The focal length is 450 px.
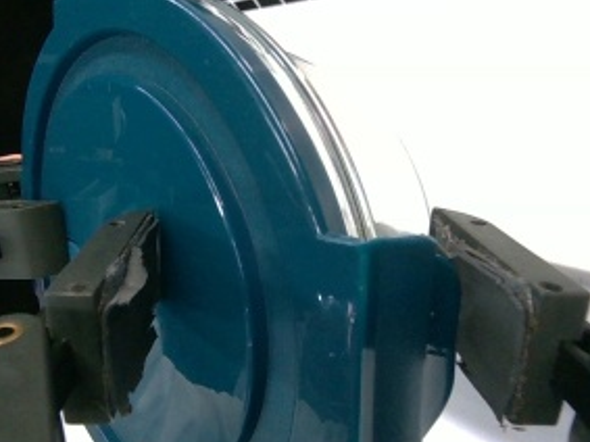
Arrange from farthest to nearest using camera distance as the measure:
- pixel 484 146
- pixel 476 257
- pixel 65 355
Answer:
1. pixel 484 146
2. pixel 476 257
3. pixel 65 355

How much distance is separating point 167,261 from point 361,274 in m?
0.048

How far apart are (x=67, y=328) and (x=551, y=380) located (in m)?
0.070

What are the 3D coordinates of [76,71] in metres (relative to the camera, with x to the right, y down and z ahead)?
(-0.063, -0.043, 0.124)

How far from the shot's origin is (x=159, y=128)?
0.092 m

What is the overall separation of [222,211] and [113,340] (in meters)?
0.028

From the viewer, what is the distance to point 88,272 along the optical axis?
0.067 metres

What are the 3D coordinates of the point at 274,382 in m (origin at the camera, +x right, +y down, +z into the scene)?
(-0.004, 0.029, 0.080)

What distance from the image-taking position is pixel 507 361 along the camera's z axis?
7.1cm

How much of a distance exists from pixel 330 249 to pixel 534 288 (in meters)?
0.029

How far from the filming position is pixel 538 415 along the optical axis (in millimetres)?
71

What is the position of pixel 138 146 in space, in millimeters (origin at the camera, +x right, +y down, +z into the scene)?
(-35, -17, 99)

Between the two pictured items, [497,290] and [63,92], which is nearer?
[497,290]

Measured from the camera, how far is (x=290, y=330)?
0.076 metres

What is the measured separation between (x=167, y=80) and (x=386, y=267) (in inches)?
2.28

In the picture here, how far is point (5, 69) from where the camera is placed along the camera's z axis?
0.955 meters

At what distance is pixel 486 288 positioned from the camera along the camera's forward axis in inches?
3.01

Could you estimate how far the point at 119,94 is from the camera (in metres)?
0.100

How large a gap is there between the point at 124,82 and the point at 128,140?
1.3cm

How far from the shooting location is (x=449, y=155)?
1.350 feet

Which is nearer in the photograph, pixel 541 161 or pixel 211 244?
pixel 211 244

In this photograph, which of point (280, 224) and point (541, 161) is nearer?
point (280, 224)

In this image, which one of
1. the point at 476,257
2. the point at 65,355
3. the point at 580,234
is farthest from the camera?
the point at 580,234
